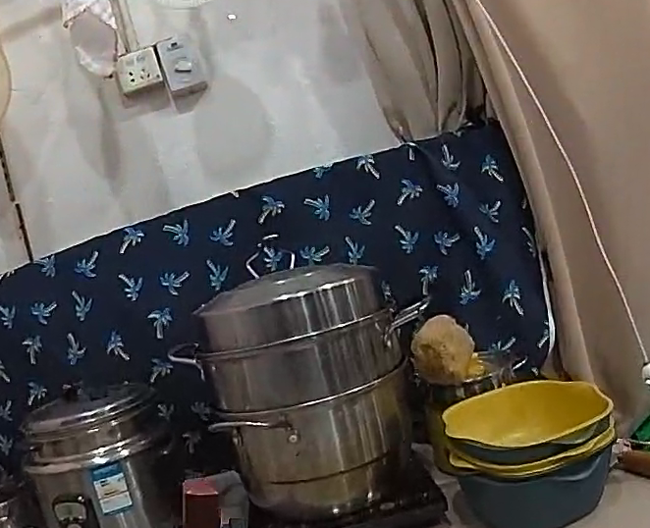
> Find the real distance, not the image one, between the spot at (408, 99) and the spot at (379, 93).
A. 43 mm B. 77 mm C. 24 mm
B. 77 mm
> Give me the range from the camera to the spot at (607, 157).
A. 2160 mm B. 1003 mm
B. 1003 mm
> What's the depth of the spot at (379, 93) in this frame?
A. 606 mm B. 1259 mm
B. 1259 mm
> Camera-to-spot at (107, 264) range?
A. 1087 mm B. 713 mm C. 467 mm
A. 1087 mm
> Tell me how far into the scene the spot at (408, 99) sits, measured from the camera.
A. 2113 mm B. 1211 mm
B. 1211 mm
> I'm wondering how far the spot at (107, 264) is from the spot at (86, 359).
A. 129 mm B. 401 mm C. 188 mm D. 275 mm
C. 188 mm
> how about the spot at (134, 125), is it farther than 2000 mm from the camera
A. Yes B. No
B. No
